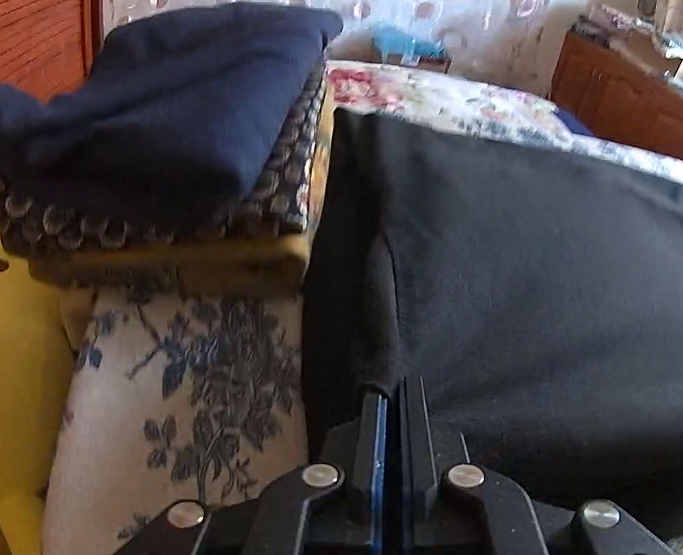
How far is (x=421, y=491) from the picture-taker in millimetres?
72

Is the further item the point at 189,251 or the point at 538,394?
the point at 189,251

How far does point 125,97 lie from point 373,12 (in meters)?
1.991

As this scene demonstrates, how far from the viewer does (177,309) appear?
19.0 centimetres

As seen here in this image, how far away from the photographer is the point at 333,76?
118.4 cm

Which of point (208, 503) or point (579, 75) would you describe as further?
point (579, 75)

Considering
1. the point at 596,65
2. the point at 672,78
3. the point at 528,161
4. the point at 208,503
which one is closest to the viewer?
the point at 208,503

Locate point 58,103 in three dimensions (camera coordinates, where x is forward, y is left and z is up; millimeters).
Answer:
(157, 134, 79)

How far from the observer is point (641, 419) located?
137 millimetres

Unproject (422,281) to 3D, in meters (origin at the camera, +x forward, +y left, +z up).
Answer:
(0.187, -0.035, -0.002)

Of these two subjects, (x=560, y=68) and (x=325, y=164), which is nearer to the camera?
(x=325, y=164)

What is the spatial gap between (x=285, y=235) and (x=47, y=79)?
3.192ft

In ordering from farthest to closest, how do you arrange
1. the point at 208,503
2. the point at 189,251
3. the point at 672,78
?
the point at 672,78
the point at 189,251
the point at 208,503

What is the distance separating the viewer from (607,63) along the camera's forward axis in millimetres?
1575

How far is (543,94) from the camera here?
2062mm

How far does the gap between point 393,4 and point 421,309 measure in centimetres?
203.5

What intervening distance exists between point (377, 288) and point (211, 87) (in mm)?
112

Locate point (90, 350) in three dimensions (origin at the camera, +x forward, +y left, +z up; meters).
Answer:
(0.167, 0.112, -0.031)

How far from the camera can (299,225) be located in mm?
167

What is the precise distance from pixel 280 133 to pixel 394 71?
4.151 feet

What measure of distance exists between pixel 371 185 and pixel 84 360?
6.78 inches

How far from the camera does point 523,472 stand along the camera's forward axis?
133 mm

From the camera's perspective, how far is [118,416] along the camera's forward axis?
0.147 meters
